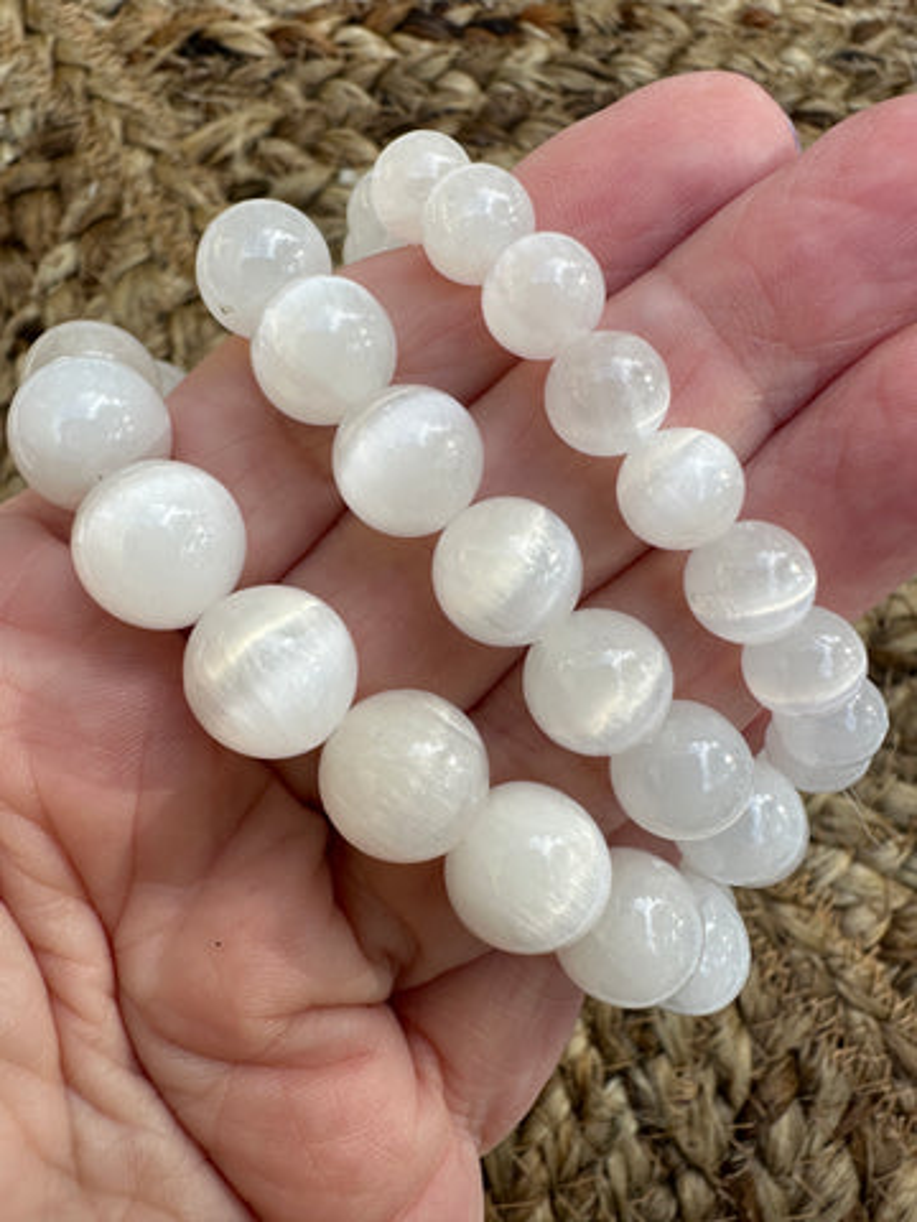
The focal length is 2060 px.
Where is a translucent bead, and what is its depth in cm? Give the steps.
Position in the image: (271, 670)
Edge pixels: (199, 721), (342, 622)
Apparent size = sqrt((342 - 199)^2 + (721 - 622)^2) = 174 px
Physical size ≈ 1.2 cm
Distance = focal length * physical size / apparent size = 2060 * 1.2 / 174 = 14.2 cm
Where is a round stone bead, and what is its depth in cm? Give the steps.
Position in the image: (528, 869)
Edge pixels: (520, 953), (536, 785)
Apparent size = sqrt((536 - 520)^2 + (953 - 785)^2) = 169 px
Physical size ≈ 1.2 cm
Distance = focal length * physical size / apparent size = 2060 * 1.2 / 169 = 14.6 cm
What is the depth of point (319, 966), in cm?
14.7
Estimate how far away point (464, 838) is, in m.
0.147
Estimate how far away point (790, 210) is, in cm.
15.6
